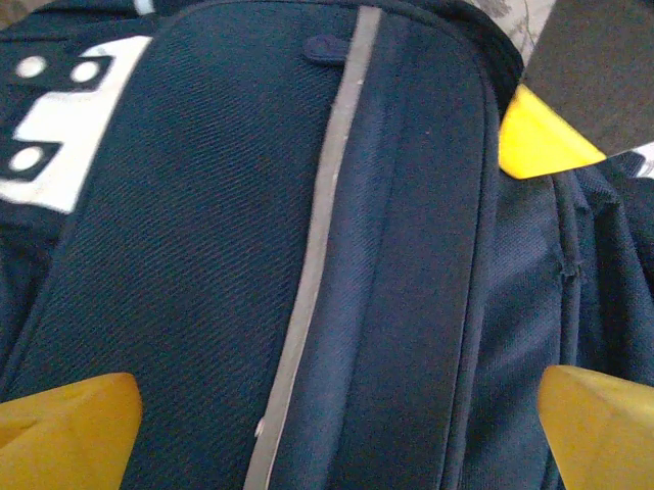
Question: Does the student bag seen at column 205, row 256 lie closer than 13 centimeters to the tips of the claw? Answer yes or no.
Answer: yes

